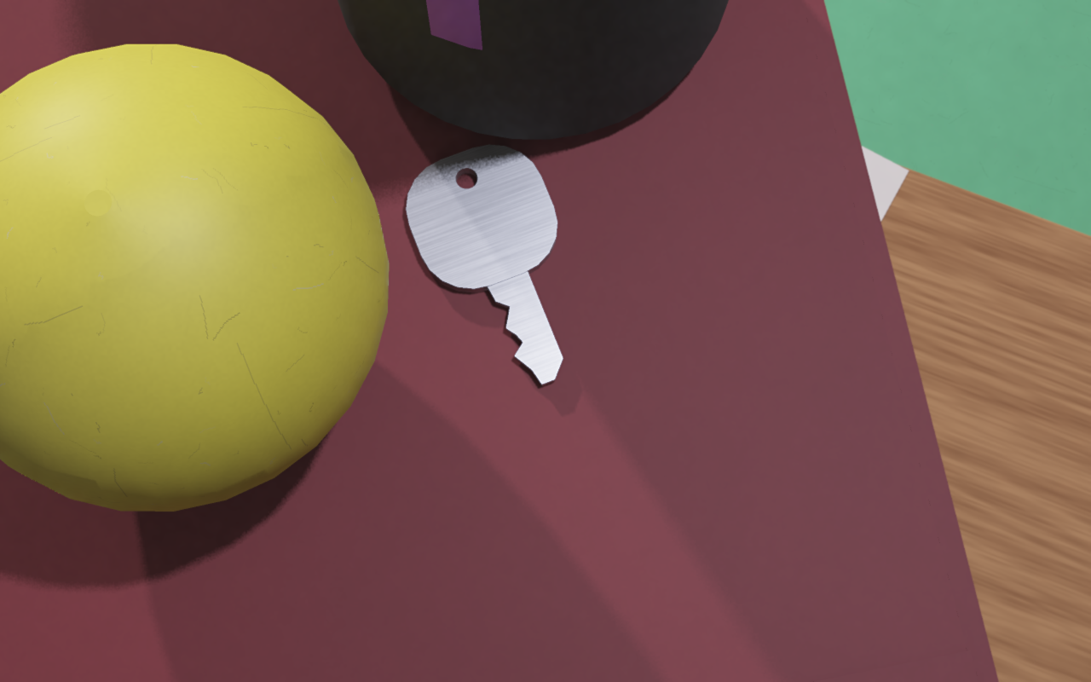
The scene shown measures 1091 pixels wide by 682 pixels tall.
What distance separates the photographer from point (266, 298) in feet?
0.80

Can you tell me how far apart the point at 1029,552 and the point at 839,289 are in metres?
0.61

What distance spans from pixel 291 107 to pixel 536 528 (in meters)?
0.09

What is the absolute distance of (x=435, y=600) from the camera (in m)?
0.30

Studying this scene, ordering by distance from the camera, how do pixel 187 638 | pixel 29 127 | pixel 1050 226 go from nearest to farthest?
pixel 29 127 < pixel 187 638 < pixel 1050 226

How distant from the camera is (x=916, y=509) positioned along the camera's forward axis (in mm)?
300

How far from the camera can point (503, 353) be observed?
307 mm

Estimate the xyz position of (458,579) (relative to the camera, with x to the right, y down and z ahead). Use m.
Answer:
(-0.015, 0.041, 0.297)

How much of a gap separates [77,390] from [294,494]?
0.07 meters

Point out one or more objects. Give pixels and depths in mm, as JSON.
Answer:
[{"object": "key", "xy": [491, 239], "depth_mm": 309}]

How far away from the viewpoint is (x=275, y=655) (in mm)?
294

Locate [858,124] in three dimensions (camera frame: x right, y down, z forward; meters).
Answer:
(0.318, -0.220, 1.754)

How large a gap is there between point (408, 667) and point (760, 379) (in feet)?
0.26

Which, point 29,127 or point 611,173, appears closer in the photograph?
point 29,127

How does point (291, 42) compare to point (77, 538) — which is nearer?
point (77, 538)

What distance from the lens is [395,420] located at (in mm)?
304

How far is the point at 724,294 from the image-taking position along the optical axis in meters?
0.31

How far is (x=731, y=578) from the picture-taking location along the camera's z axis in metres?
0.30
